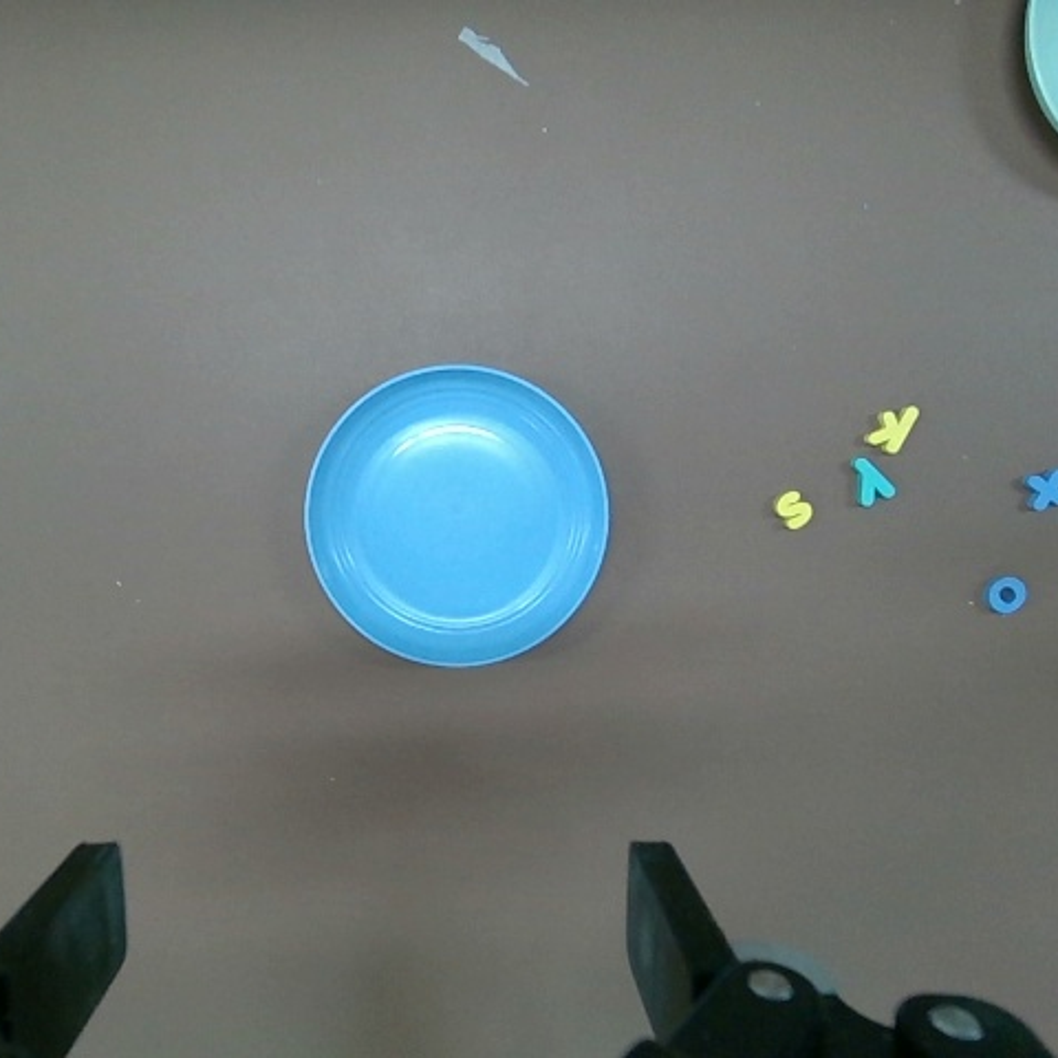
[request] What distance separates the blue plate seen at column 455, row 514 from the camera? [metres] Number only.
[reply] 0.568
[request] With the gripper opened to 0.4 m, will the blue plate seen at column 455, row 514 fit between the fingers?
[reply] yes
